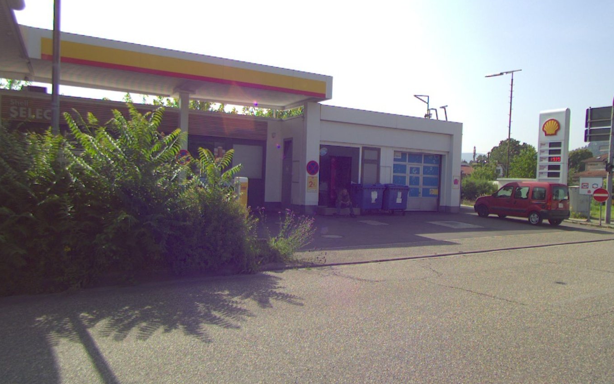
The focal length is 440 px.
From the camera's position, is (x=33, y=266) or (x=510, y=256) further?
(x=510, y=256)

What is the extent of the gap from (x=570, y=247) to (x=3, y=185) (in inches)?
500

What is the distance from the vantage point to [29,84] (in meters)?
17.4

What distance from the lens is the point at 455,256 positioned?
9798 mm

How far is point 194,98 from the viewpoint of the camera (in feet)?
76.7

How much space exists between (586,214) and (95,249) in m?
23.1

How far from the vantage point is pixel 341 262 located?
875 centimetres

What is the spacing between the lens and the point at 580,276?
307 inches

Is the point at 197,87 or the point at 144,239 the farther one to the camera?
the point at 197,87

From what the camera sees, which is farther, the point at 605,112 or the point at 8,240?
the point at 605,112

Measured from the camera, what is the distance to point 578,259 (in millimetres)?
9825

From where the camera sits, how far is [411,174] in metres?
21.8

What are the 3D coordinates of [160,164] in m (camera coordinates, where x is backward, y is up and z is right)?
(-7.90, 0.48, -2.63)

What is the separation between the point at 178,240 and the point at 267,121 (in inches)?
517

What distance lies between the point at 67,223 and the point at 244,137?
13.3 m

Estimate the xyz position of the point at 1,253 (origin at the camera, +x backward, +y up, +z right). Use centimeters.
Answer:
(-593, -79, -411)

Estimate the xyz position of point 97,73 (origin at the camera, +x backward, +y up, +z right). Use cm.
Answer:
(-1571, 407, -749)

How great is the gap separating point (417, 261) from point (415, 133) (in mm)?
13131

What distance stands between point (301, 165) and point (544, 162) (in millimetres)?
12639

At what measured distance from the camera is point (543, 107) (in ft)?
72.6

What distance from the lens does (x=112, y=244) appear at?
6.58 meters

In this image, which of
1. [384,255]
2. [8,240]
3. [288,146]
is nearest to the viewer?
[8,240]

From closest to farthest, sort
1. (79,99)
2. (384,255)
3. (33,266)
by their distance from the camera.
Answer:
(33,266) < (384,255) < (79,99)
